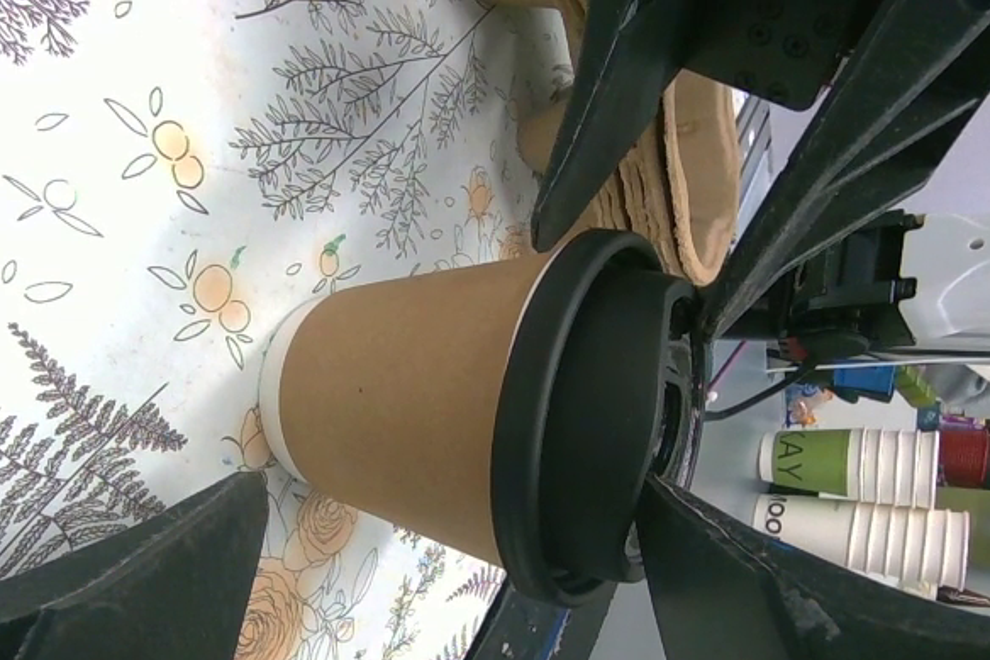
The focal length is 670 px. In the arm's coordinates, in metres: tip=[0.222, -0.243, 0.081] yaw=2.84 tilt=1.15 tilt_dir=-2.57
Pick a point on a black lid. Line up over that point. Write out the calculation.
Black lid: at (578, 433)
Where the gripper would land: (448, 490)
Gap right in the picture: about -0.003 m
Gap up in the picture: about 0.016 m
Picture right, in the arm's axes = (cos(yaw), sin(yaw)) = (cos(2.84), sin(2.84)) = (-0.955, 0.297)
Picture up, in the arm's axes = (-sin(yaw), cos(yaw)) = (-0.297, -0.955)
Move = gap right * picture right + gap up * picture up = -0.003 * (-0.955, 0.297) + 0.016 * (-0.297, -0.955) = (-0.002, -0.016) m
Target = tip + move = (0.222, -0.243) + (-0.002, -0.016) = (0.220, -0.259) m
Distance to move = sqrt((-0.002)^2 + (-0.016)^2) = 0.016 m
Lined up to begin with (within 0.02 m)? 0.016 < 0.02, so yes
